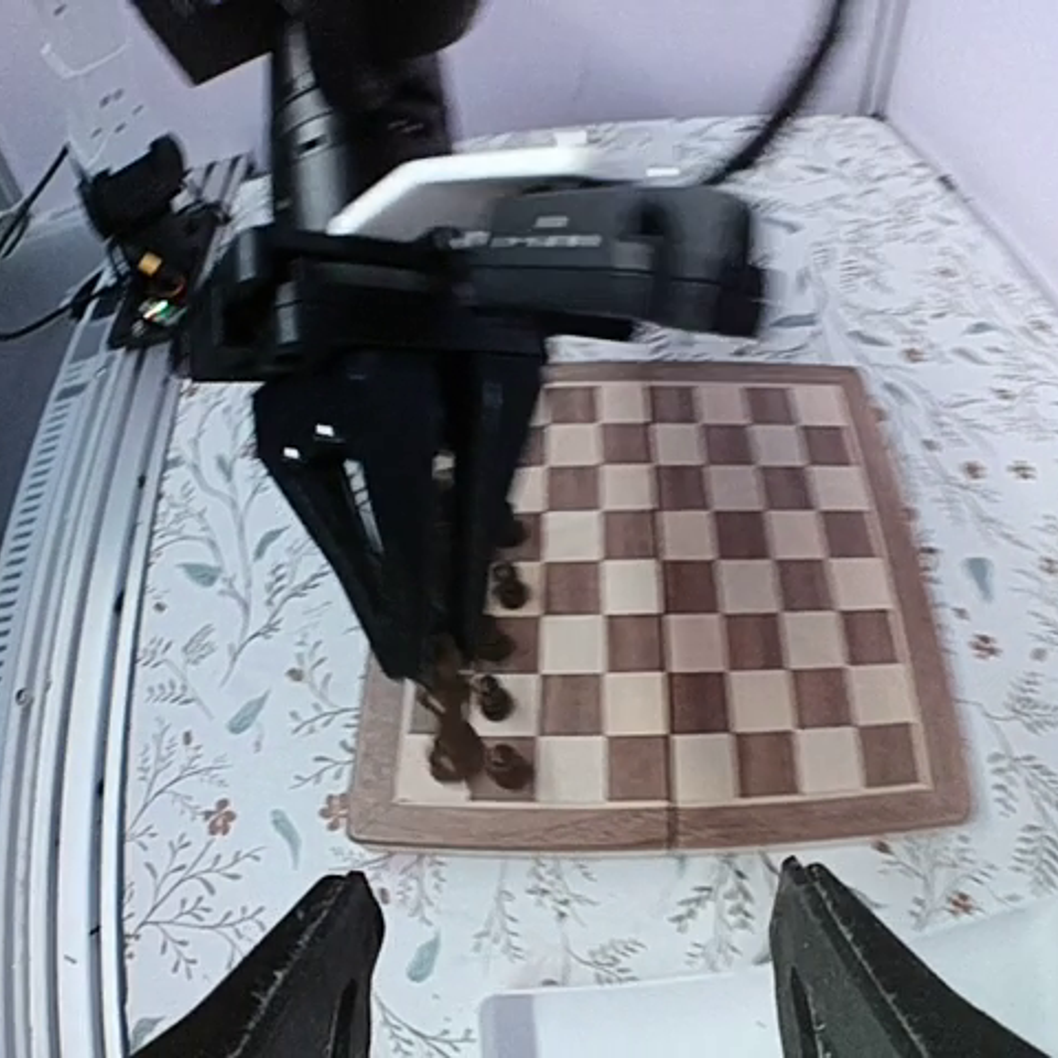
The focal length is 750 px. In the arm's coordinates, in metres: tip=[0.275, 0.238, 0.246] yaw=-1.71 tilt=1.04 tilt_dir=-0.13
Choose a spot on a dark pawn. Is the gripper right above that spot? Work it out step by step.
Dark pawn: pixel (510, 772)
Where the gripper would land: (580, 954)
Offset right in the image: about -0.029 m
Offset up in the image: about 0.080 m
Image right, in the arm's axes = (cos(yaw), sin(yaw)) = (cos(-1.71), sin(-1.71)) = (-0.139, -0.990)
Image up, in the arm's axes = (-sin(yaw), cos(yaw)) = (0.990, -0.139)
Move = offset right * image right + offset up * image up = -0.029 * (-0.139, -0.990) + 0.080 * (0.990, -0.139) = (0.083, 0.018) m
New position = tip + move = (0.275, 0.238) + (0.083, 0.018) = (0.358, 0.256) m
Length of the move = sqrt(0.083^2 + 0.018^2) = 0.085 m
Lined up (within 0.02 m)? 0.085 >= 0.02, so no
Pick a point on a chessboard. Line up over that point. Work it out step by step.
Chessboard: pixel (721, 673)
Where the gripper would land: (580, 954)
Offset right in the image: about 0.068 m
Offset up in the image: about 0.124 m
Image right, in the arm's axes = (cos(yaw), sin(yaw)) = (cos(-1.71), sin(-1.71)) = (-0.139, -0.990)
Image up, in the arm's axes = (-sin(yaw), cos(yaw)) = (0.990, -0.139)
Move = offset right * image right + offset up * image up = 0.068 * (-0.139, -0.990) + 0.124 * (0.990, -0.139) = (0.113, -0.085) m
New position = tip + move = (0.275, 0.238) + (0.113, -0.085) = (0.388, 0.153) m
Length of the move = sqrt(0.113^2 + (-0.085)^2) = 0.141 m
Already lined up (within 0.02 m)? 0.141 >= 0.02, so no
